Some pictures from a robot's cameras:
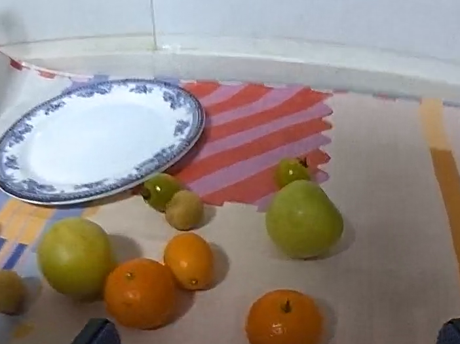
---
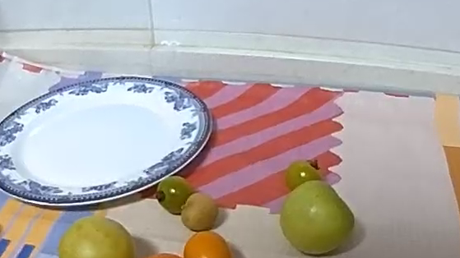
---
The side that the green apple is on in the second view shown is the right.
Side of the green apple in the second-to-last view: right.
